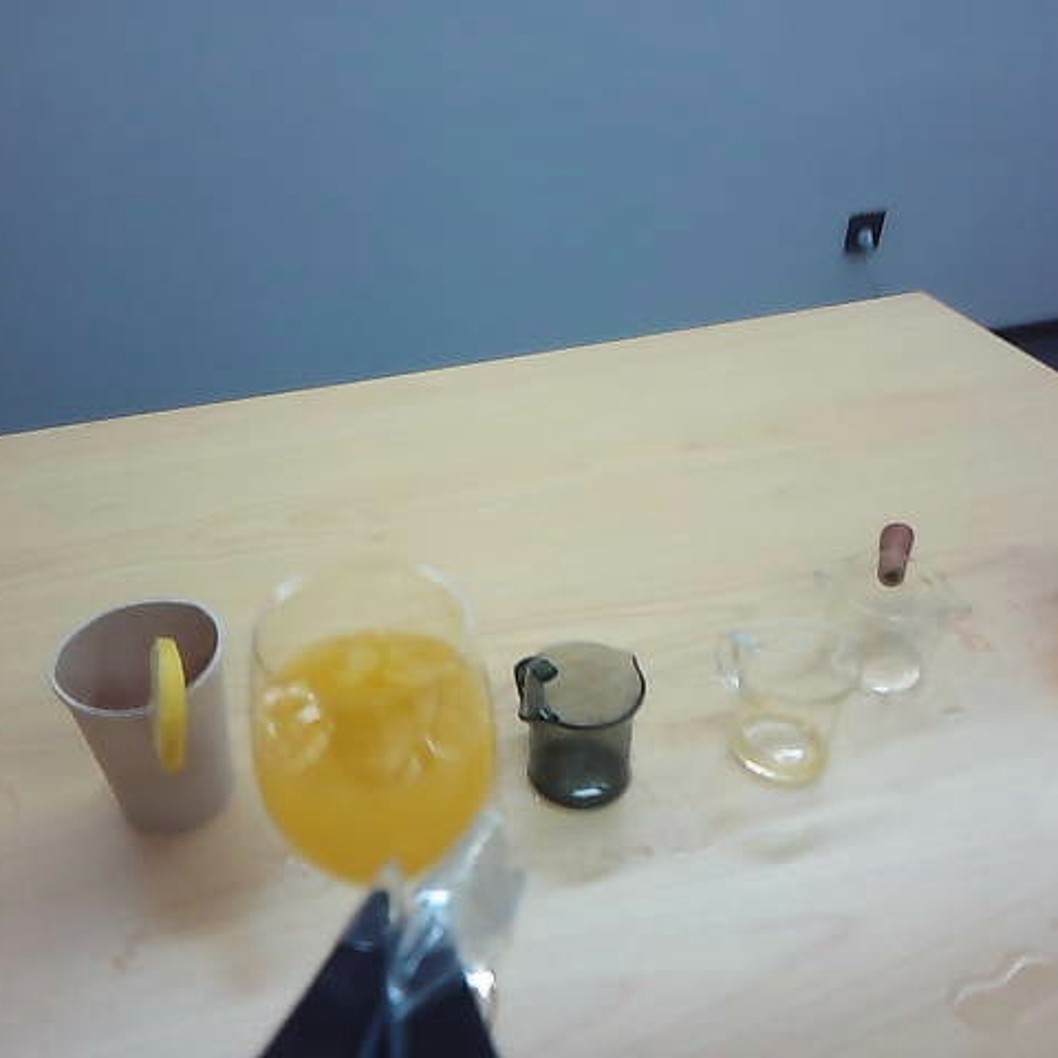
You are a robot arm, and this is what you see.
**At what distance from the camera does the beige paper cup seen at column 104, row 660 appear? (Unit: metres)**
Around 0.471 metres.

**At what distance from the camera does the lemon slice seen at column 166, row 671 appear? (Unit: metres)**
Around 0.393 metres.

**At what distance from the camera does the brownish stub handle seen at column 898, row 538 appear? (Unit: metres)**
Around 0.585 metres.

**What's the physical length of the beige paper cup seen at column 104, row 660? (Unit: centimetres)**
Looks like 10.6 centimetres.

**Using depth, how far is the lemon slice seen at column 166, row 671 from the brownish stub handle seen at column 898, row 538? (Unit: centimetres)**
It's about 41.4 centimetres.

